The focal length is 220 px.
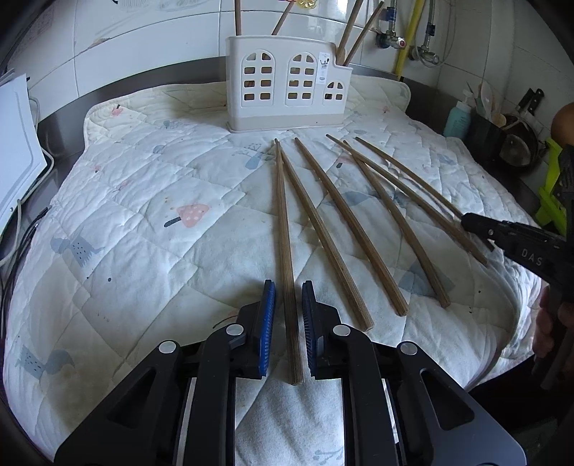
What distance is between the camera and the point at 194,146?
0.25m

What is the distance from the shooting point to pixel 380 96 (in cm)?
45.1

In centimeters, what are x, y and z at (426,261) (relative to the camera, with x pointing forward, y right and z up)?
(14.4, 10.4, -2.3)

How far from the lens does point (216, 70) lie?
0.33 metres

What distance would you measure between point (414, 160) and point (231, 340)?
0.33 m

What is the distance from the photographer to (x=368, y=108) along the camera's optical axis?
454 millimetres

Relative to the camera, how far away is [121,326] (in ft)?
0.31

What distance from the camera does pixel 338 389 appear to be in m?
0.09

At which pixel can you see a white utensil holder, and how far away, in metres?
(287, 85), 0.258 metres

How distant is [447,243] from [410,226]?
0.04 meters

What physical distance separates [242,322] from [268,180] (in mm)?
145

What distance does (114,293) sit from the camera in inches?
4.29

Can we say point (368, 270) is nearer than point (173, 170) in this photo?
Yes

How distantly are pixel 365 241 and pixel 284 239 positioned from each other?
2.31 inches

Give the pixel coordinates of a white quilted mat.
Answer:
(143, 222)

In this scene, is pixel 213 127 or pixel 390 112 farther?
pixel 390 112

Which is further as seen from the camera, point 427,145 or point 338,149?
point 427,145

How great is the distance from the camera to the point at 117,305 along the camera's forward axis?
104 mm

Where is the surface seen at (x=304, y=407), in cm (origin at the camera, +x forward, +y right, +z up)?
(8.0, 0.7, -8.3)
